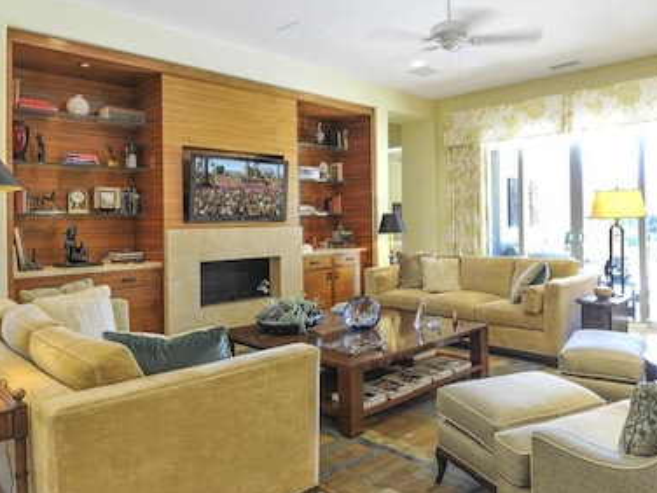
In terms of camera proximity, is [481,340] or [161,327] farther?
[161,327]

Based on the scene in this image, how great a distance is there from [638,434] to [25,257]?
495cm

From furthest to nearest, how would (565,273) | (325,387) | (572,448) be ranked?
(565,273), (325,387), (572,448)

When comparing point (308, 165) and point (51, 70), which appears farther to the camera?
point (308, 165)

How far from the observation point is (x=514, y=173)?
7126 mm

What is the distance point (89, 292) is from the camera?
349 cm

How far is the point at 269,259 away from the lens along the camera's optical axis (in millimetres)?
6306

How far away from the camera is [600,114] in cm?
583

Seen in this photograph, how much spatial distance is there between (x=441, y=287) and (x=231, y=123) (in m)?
2.92

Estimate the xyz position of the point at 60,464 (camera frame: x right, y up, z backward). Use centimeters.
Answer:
(-82, -67, -182)

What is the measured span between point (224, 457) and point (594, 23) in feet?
15.3

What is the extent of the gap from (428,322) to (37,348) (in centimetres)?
275

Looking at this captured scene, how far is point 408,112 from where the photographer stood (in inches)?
296

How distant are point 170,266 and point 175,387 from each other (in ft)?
11.3

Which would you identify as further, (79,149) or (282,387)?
(79,149)

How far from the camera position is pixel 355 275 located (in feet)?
23.5

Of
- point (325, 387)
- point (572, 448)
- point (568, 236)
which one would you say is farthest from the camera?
point (568, 236)

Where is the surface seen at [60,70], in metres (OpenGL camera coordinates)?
(-2.48, 1.65, -5.23)

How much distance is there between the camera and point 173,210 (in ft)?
17.6

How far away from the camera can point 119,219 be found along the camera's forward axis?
5754 mm

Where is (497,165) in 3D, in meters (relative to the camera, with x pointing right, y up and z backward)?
(2.40, 1.15, -7.31)

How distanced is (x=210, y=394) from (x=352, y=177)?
18.3 ft

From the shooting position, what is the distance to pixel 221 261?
584 centimetres
